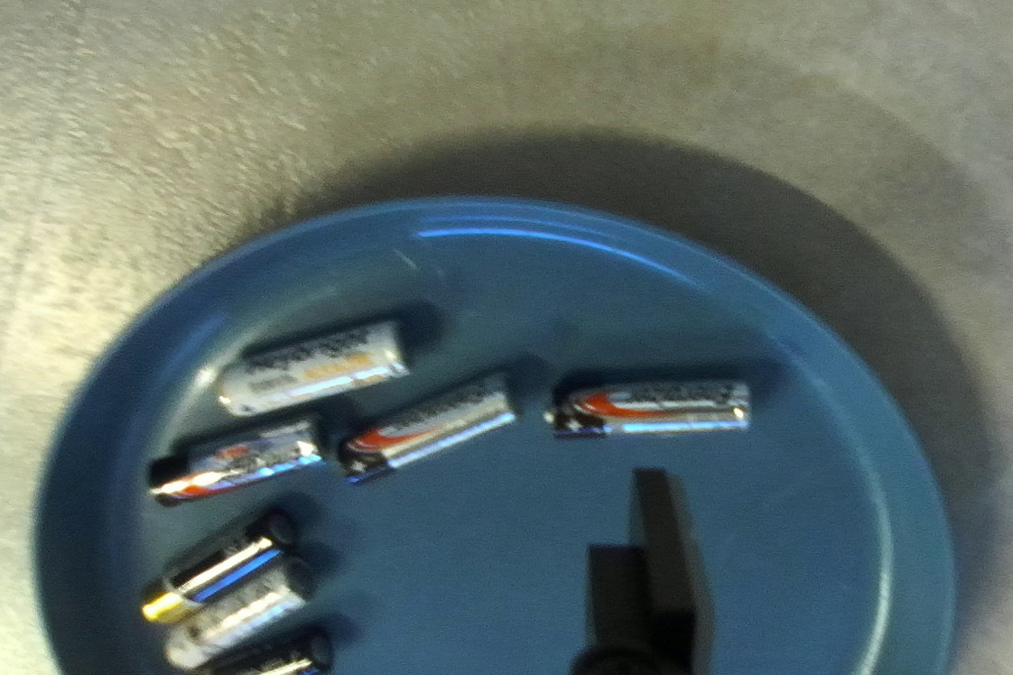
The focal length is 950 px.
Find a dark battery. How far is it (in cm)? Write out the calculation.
Position in the image: (255, 540)
Endpoints: (142, 614), (289, 518)
Span in pixels = √((289 − 142)² + (614 − 518)²) = 176 px
Actual span ≈ 5.3 cm
Distance = focal length × actual span / span in pixels = 950 × 5.3 / 176 = 28.6 cm
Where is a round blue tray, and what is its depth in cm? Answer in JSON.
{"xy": [549, 291], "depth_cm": 23.5}
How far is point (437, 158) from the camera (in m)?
0.225
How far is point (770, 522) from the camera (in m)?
0.265
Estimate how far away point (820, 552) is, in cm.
26.9
